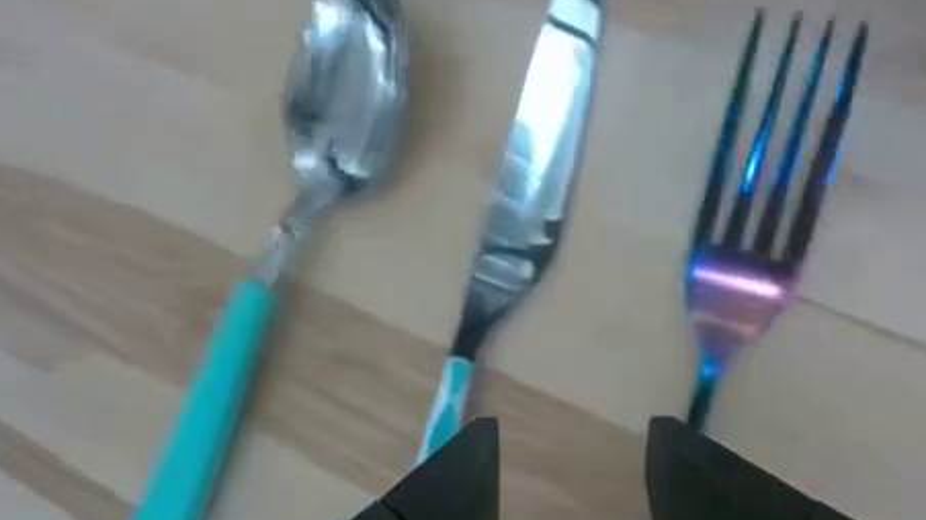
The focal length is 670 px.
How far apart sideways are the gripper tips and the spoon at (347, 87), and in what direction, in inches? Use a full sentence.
The off-center distance of the spoon at (347, 87) from the gripper centerline is 2.0 in left.
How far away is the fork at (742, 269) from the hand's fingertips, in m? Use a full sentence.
The Euclidean distance from the gripper fingertips to the fork at (742, 269) is 0.063 m.
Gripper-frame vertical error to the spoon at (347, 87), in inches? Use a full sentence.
The up/down move of the end effector in its own frame that lines it up with the spoon at (347, 87) is 2.1 in up.
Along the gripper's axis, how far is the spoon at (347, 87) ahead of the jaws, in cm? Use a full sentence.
The axial distance from the jaws to the spoon at (347, 87) is 7.6 cm.
